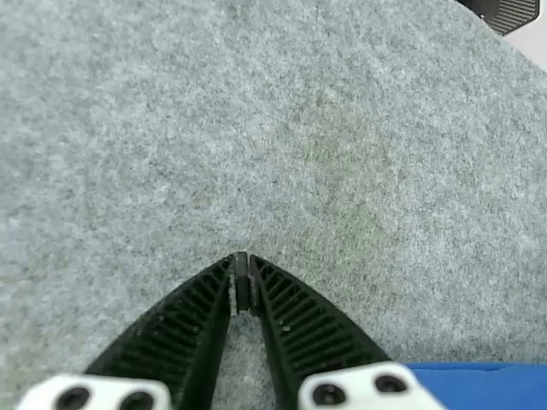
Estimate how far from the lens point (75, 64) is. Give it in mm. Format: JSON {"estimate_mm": 141}
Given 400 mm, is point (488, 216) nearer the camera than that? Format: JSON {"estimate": true}
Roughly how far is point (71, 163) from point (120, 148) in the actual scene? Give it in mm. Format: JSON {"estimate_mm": 17}
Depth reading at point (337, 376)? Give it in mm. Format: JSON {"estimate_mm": 81}
